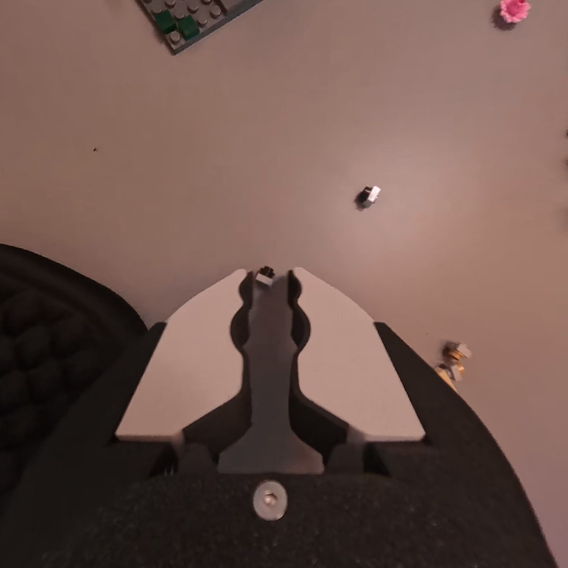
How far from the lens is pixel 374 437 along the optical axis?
0.207 feet

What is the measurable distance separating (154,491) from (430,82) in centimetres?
20.8

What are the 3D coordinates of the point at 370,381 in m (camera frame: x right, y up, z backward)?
(0.021, -0.025, -0.075)

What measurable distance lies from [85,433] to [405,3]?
23.3 centimetres

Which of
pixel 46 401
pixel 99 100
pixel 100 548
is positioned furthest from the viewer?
pixel 99 100

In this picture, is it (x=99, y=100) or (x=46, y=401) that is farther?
(x=99, y=100)

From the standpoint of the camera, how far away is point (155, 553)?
0.136ft

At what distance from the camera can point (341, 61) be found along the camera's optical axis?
16.0cm

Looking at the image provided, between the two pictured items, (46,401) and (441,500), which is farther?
(46,401)

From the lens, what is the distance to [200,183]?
0.151 meters

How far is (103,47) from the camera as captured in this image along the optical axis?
0.148 m

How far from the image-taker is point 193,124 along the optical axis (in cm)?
15.1

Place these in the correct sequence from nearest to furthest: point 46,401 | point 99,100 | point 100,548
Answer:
point 100,548 < point 46,401 < point 99,100

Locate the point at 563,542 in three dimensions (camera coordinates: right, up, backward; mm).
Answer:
(149, -138, -163)

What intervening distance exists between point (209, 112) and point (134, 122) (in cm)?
3.8

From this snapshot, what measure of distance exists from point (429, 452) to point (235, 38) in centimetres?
19.4

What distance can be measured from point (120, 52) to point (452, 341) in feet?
0.743

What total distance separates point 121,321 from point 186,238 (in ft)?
0.166

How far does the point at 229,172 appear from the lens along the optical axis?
152 mm

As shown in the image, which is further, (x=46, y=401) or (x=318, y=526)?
(x=46, y=401)

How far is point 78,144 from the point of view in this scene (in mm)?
145

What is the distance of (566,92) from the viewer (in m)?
0.170

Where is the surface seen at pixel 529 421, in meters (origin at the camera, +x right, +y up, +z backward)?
(0.130, -0.074, -0.163)
